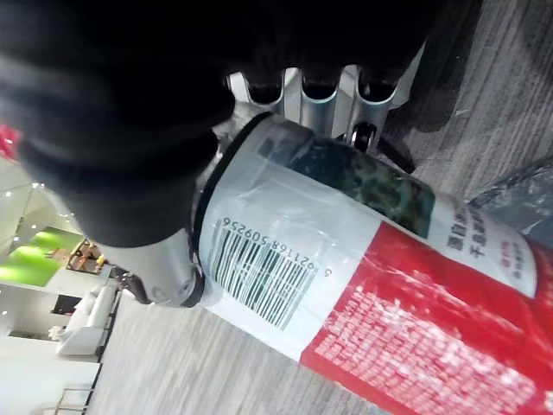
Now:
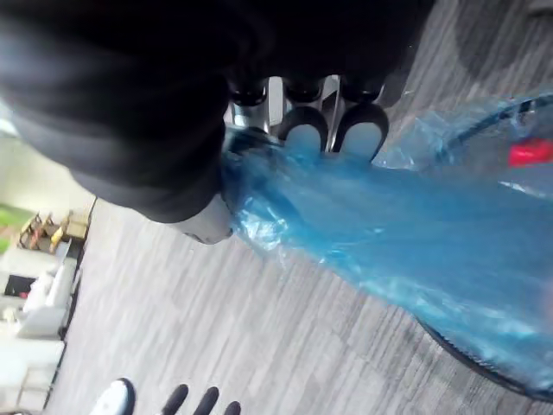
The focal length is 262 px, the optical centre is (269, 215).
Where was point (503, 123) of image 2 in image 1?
out of view
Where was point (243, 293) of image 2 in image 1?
[258, 349]
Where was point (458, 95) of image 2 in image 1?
[536, 113]
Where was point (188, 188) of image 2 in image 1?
on the gripper
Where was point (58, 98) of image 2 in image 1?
on the gripper
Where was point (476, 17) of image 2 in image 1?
[549, 11]
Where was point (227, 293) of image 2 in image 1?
[242, 345]
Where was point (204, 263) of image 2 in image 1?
hidden
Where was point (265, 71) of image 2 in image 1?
on the gripper
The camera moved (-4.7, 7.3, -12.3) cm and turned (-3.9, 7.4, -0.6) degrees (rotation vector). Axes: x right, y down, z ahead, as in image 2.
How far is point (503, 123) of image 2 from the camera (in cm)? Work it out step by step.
Same point in image 1: out of view, so can't triangulate
Depth ≈ 34.2 cm
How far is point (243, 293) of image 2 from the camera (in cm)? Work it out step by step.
Same point in image 1: (258, 349)
Lens distortion: small
With the camera's turn undone = (258, 349) rotated by (3.9, -7.4, 0.6) degrees = (223, 329)
Parallax in y = 329 - 293 = 36 px
Pixels from centre = 329 - 215 = 114 px
Depth = (focal length × move down - pixels from centre × move ahead) / parallax = (262 × 7.3 - 114 × (-12.3)) / 36 = (1912.6 - (-1402.2)) / 36 = 3314.8 / 36 = 92.1 cm
